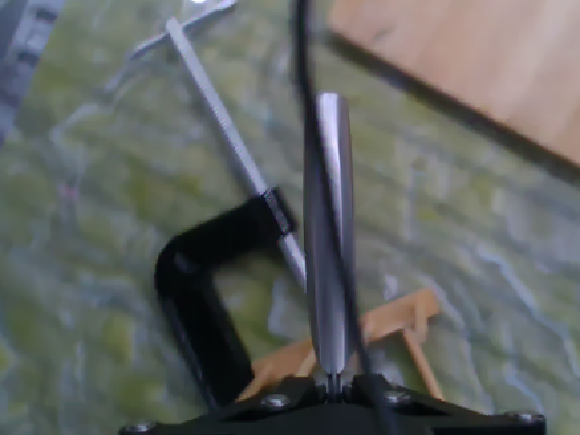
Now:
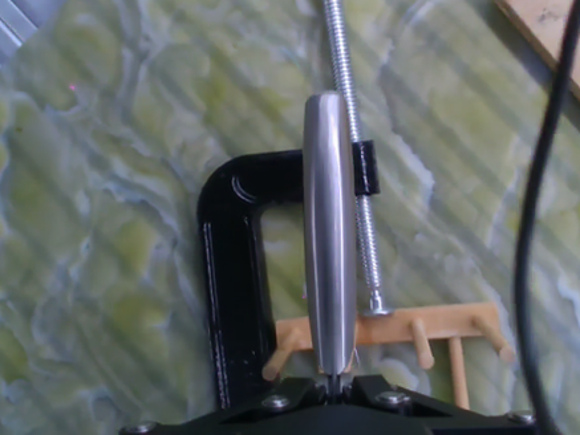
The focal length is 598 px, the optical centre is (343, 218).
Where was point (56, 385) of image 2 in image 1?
out of view
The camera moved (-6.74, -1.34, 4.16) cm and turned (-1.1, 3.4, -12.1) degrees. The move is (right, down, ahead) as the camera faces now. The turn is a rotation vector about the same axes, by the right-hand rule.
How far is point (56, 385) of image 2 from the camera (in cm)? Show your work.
In image 1: out of view, so can't triangulate
Estimated depth ≈ 45.7 cm
